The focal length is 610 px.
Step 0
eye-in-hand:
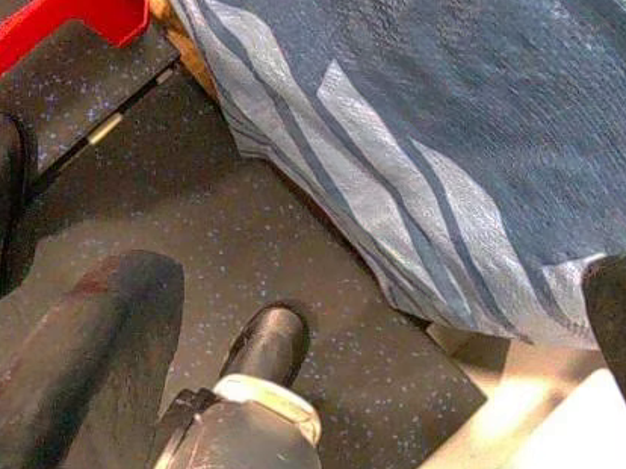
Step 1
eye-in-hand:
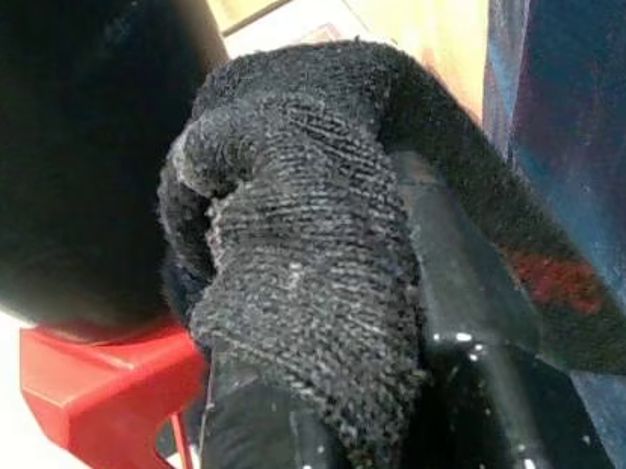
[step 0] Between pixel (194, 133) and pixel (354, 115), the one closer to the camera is pixel (354, 115).
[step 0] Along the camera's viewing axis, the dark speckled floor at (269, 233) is 634 mm out.
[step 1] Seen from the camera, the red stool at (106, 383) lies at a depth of 370 mm.
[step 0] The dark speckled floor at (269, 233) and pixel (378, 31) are 424 mm apart.
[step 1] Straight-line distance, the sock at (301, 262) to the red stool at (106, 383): 344 mm.
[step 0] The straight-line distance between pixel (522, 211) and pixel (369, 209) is 134 mm.
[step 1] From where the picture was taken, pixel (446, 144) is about 108 mm away.
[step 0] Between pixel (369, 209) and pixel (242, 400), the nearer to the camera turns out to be pixel (242, 400).
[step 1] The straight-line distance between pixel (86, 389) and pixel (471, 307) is 353 mm.
